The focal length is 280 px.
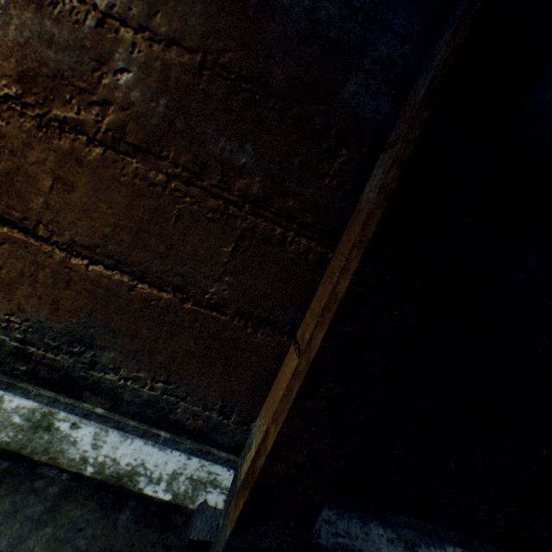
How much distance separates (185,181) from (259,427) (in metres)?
0.79

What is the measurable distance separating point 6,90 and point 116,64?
0.31 m

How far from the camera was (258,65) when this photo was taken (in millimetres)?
802

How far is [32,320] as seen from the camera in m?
0.84

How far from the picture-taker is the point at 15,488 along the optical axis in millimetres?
737

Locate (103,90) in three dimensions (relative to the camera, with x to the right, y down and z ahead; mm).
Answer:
(-489, -523, 780)

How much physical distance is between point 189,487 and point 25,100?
4.05 ft

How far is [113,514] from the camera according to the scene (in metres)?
0.78

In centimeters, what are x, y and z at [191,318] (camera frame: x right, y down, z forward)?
(-27, 14, 88)

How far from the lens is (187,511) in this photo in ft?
2.79

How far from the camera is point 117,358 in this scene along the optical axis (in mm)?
873

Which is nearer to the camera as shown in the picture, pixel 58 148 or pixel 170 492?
pixel 58 148

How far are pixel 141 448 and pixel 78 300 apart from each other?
51cm

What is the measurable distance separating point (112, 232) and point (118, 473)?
727mm

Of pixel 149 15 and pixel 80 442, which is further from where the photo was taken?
pixel 80 442

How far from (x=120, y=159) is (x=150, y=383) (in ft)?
2.28

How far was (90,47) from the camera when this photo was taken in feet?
2.51

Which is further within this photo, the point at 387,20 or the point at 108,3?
the point at 387,20

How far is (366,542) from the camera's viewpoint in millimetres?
951

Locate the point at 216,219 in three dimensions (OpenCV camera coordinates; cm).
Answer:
(-18, -17, 84)

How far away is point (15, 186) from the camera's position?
0.79 m
